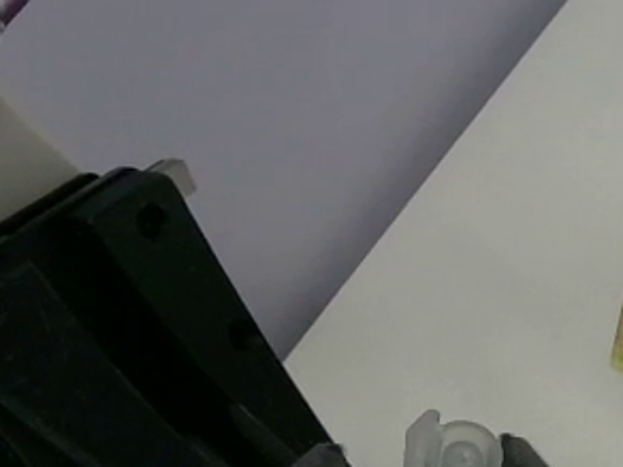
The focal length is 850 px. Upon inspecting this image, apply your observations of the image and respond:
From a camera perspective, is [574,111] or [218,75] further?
[218,75]

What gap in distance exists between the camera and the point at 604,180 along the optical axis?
0.569 metres

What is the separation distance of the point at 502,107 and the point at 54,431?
621mm

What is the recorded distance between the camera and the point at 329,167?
79.5 centimetres

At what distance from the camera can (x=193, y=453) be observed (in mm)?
180

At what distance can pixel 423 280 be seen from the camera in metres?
0.687

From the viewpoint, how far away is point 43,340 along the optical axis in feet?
0.588

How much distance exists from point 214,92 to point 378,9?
15.6 centimetres

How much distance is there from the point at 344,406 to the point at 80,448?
52.3cm

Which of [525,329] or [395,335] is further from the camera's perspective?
[395,335]

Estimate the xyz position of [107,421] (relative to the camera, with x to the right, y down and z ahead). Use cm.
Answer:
(-4.1, 3.9, 17.8)

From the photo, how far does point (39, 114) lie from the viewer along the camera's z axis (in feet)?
2.408

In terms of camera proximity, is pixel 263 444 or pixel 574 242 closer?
pixel 263 444

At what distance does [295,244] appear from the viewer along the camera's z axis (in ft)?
2.685

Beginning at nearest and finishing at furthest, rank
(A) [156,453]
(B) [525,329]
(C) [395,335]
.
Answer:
(A) [156,453] < (B) [525,329] < (C) [395,335]

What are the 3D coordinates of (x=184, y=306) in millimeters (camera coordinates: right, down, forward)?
(-27, 16, 192)

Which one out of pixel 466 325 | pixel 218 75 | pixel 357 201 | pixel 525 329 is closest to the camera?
pixel 525 329

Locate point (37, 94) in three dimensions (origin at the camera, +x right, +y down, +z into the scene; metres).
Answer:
(-0.213, -0.106, 0.728)

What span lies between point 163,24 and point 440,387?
1.202 feet

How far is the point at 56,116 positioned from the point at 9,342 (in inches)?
23.18

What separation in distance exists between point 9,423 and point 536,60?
63.4cm

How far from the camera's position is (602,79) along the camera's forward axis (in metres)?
0.638

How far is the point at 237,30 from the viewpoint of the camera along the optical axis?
28.96 inches
